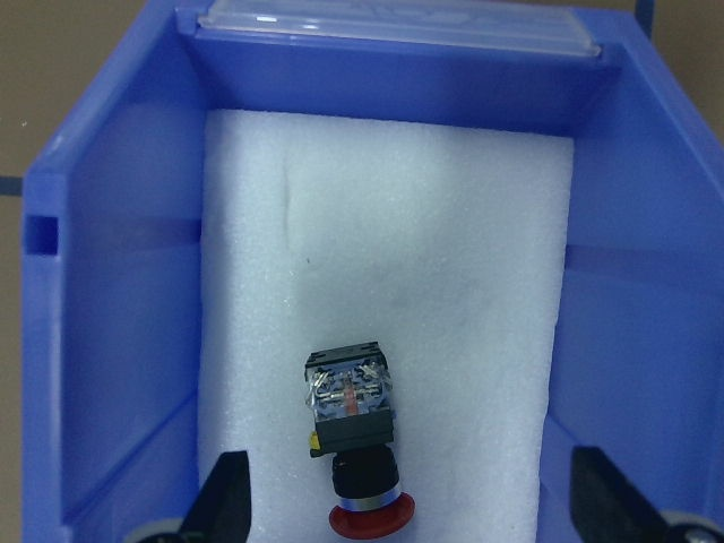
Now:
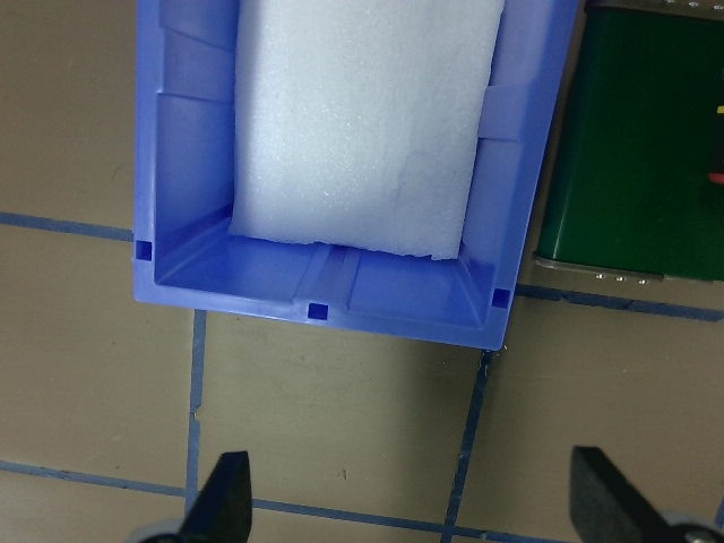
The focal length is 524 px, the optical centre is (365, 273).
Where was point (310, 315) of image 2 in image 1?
out of view
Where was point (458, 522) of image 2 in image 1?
out of view
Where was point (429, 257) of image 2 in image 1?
out of view
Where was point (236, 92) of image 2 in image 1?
[200, 448]
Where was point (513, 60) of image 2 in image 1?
[606, 437]
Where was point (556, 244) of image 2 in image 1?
out of view
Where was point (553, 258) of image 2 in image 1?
out of view
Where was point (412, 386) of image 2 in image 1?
out of view
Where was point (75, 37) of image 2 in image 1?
out of view
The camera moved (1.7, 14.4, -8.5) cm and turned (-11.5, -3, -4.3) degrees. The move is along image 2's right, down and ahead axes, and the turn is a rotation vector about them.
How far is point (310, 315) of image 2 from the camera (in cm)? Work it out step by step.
Same point in image 1: out of view, so can't triangulate
Estimated depth ~ 27.4 cm
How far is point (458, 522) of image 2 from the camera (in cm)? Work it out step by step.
Same point in image 1: out of view, so can't triangulate
Estimated depth ~ 46.8 cm
